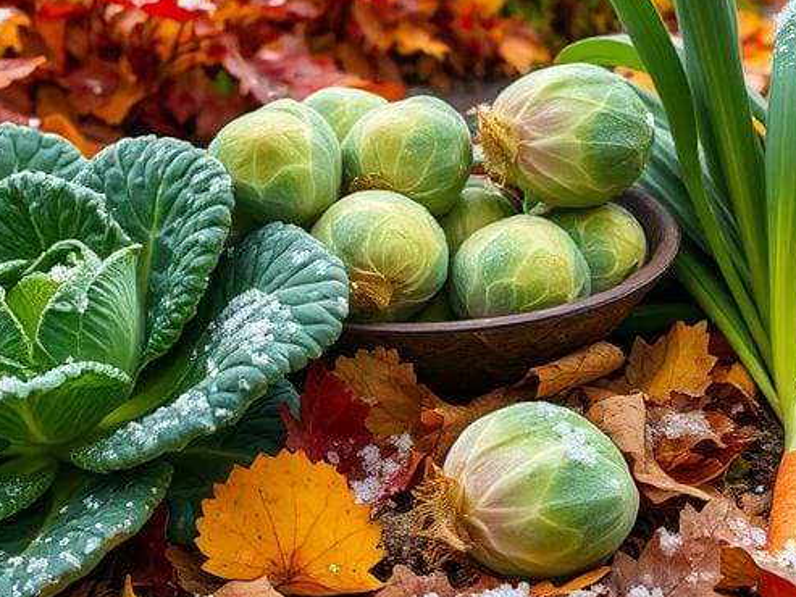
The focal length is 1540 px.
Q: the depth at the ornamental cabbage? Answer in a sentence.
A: The camera is 696 millimeters from the ornamental cabbage.
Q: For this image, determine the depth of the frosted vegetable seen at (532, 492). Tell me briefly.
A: Roughly 694 millimeters from the viewpoint.
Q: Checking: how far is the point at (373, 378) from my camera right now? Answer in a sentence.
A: It's 804 millimeters away.
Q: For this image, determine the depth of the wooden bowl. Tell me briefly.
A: About 786 millimeters from the camera.
